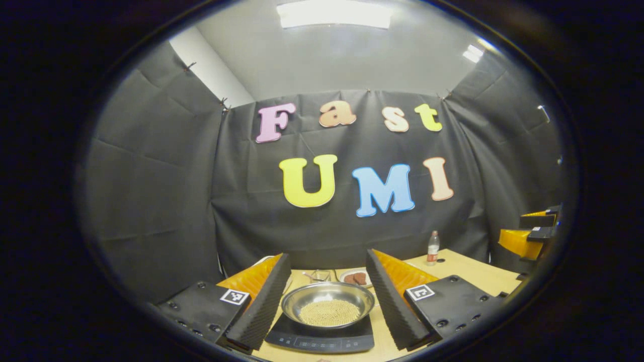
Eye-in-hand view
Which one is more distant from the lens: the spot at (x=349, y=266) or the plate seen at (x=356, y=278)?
The spot at (x=349, y=266).

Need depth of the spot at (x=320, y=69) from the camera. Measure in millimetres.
2001 millimetres.

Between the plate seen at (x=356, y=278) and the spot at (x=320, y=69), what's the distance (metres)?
2.982 metres.

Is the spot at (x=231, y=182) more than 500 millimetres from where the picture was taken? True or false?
True.

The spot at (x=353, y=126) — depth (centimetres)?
103.1 centimetres.

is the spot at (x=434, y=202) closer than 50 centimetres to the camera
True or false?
False.

